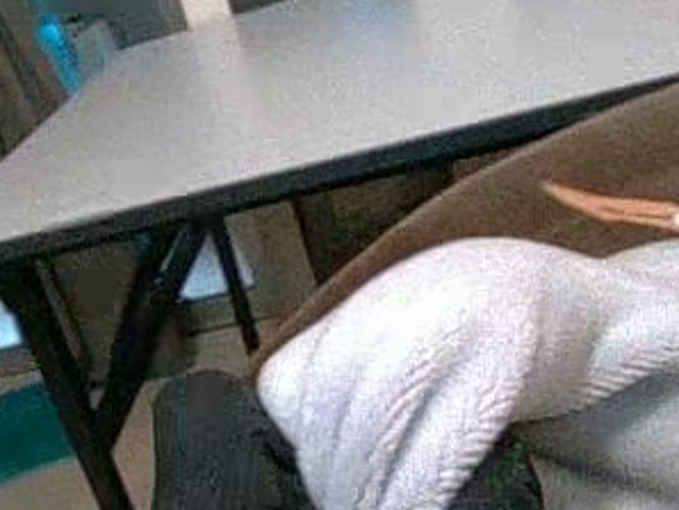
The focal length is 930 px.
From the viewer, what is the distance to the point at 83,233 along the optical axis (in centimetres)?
59.9

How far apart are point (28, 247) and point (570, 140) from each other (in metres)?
0.355

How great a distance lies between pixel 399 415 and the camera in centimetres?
6.9

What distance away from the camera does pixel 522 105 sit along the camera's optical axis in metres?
0.541

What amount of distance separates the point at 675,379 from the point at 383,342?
0.031 m

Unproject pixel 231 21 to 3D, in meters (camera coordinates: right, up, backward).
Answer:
(-0.125, 0.265, -1.074)

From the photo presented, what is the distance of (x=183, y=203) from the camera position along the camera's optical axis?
57.8 centimetres

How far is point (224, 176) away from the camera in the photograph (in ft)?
1.915

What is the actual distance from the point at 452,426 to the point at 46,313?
0.696 metres

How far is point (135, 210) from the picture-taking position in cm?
58.6

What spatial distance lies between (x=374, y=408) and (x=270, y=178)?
0.498m

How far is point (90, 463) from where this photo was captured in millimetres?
778

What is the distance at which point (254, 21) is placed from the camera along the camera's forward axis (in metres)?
1.024

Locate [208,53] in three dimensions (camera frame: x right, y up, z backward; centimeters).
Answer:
(-13.2, 20.0, -93.5)

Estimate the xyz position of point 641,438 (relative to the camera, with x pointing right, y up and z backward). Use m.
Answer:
(0.028, -0.017, -0.087)

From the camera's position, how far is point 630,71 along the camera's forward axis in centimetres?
54.6
